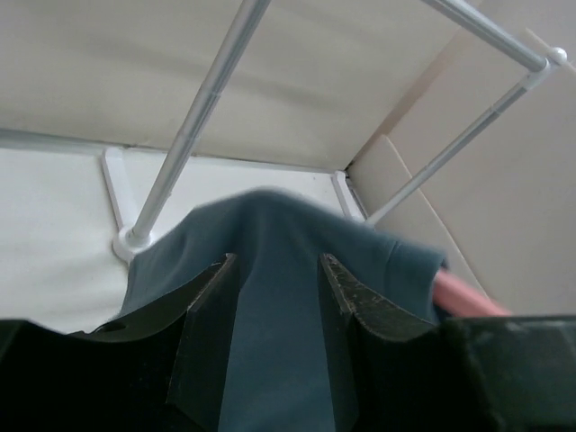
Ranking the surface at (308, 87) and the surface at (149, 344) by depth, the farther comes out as the surface at (308, 87).
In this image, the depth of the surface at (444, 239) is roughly 83.5 cm.
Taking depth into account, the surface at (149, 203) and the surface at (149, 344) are 44.6 cm apart.
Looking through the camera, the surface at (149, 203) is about 46.9 cm away.
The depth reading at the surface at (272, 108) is 73.6 cm.
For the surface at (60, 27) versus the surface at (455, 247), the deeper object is the surface at (455, 247).
